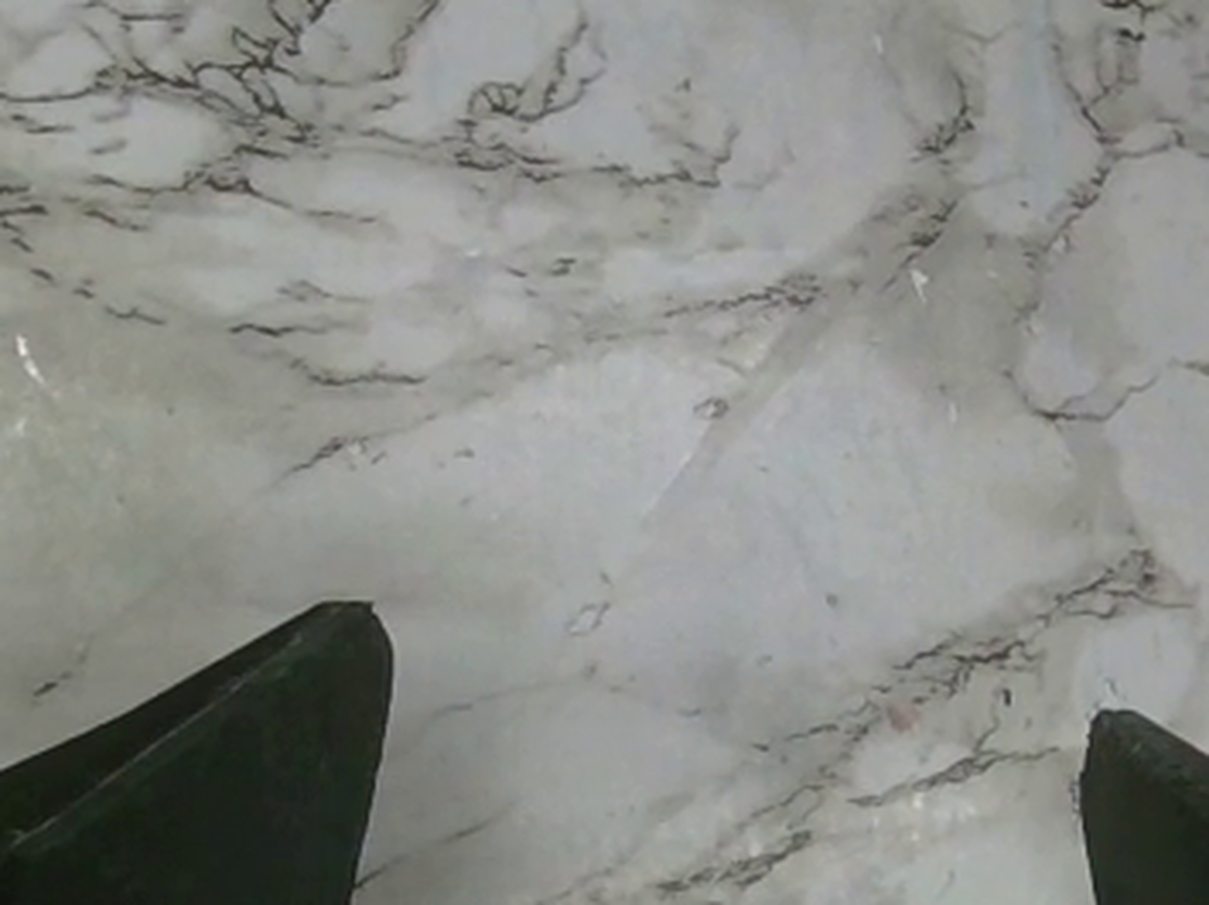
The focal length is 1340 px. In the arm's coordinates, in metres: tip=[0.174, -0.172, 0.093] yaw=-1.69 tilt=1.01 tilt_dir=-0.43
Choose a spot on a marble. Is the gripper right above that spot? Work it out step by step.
Marble: at (876, 261)
Going straight down, the gripper lands at: (512, 719)
Offset right in the image ≈ 0.068 m
Offset up in the image ≈ 0.086 m
Image right, in the arm's axes = (cos(yaw), sin(yaw)) = (cos(-1.69), sin(-1.69)) = (-0.119, -0.993)
Image up, in the arm's axes = (-sin(yaw), cos(yaw)) = (0.993, -0.119)
Move = offset right · image right + offset up · image up = 0.068 · (-0.119, -0.993) + 0.086 · (0.993, -0.119) = (0.077, -0.078) m
New position = tip + move = (0.174, -0.172) + (0.077, -0.078) = (0.251, -0.250) m
Distance to move = √(0.077² + (-0.078)²) = 0.110 m
Lined up (within 0.02 m)? 0.110 ≥ 0.02, so no
